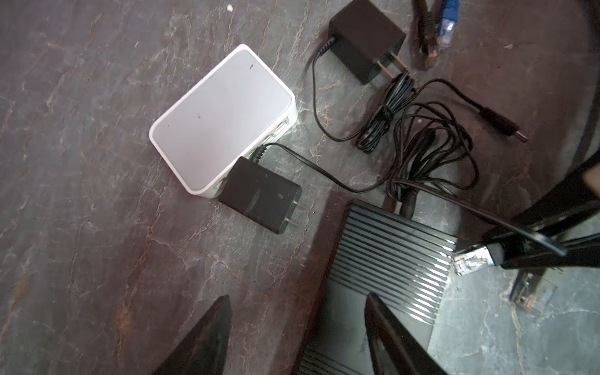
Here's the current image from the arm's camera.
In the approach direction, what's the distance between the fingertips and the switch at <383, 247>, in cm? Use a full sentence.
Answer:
In the gripper's forward direction, the gap from the tips to the switch at <383, 247> measures 3.9 cm.
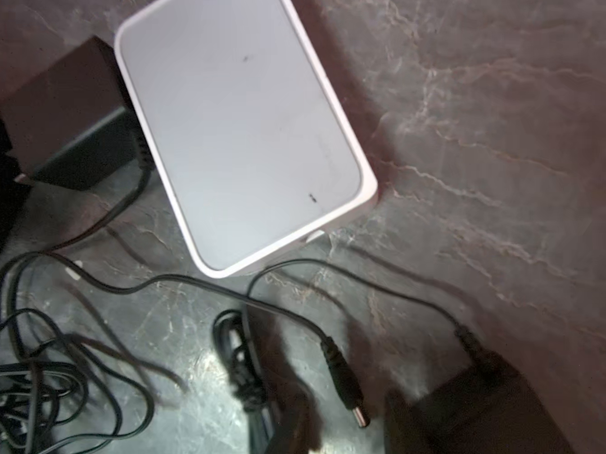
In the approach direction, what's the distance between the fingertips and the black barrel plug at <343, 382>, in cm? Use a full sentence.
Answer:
In the gripper's forward direction, the gap from the tips to the black barrel plug at <343, 382> measures 1.9 cm.
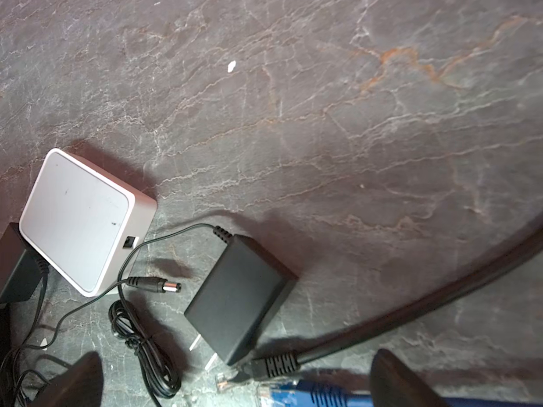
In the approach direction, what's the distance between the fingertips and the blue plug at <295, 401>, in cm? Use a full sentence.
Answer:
In the gripper's forward direction, the gap from the tips to the blue plug at <295, 401> measures 2.2 cm.
